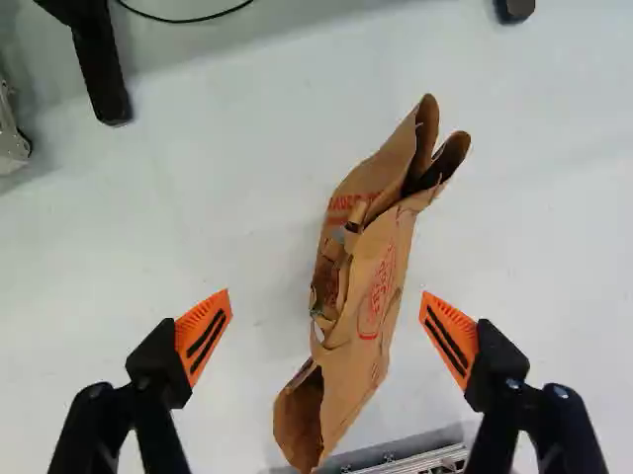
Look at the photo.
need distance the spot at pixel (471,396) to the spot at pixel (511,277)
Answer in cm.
55.1 centimetres
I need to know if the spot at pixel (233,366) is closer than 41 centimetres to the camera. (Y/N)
N
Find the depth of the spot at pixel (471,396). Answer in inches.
4.6 inches
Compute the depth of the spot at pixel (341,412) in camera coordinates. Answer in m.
0.268 metres
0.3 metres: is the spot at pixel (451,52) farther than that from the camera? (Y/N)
Y
